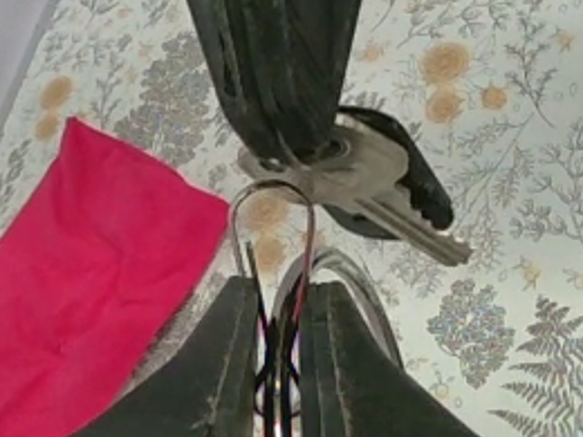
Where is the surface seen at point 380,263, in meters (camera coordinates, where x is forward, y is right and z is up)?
(0.632, 0.064, -0.032)

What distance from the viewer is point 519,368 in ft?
1.825

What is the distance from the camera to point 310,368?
10.2cm

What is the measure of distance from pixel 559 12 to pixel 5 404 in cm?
52.6

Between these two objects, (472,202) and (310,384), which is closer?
(310,384)

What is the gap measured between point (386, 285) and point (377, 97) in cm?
16.5

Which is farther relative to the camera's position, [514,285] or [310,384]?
[514,285]

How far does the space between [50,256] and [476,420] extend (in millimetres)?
393

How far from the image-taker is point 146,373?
67.6 centimetres

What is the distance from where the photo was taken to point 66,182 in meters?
0.781

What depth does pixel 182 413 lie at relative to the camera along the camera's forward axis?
3.43 inches

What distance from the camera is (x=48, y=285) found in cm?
73.8

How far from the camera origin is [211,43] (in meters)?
0.112

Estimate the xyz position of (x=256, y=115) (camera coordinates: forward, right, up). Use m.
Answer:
(0.113, -0.005, 0.013)

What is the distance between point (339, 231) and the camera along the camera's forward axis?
659mm

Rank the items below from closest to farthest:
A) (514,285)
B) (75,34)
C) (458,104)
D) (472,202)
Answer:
(514,285) → (472,202) → (458,104) → (75,34)

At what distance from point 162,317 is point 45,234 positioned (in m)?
0.158

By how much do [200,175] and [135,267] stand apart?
9.7 centimetres

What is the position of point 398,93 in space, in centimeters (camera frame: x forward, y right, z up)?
(69.2, 8.5, 10.0)

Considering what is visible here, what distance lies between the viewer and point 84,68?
0.875m

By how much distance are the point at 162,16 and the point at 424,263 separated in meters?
0.400

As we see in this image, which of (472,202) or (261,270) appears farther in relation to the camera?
(261,270)

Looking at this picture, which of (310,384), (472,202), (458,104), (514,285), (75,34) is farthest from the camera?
(75,34)
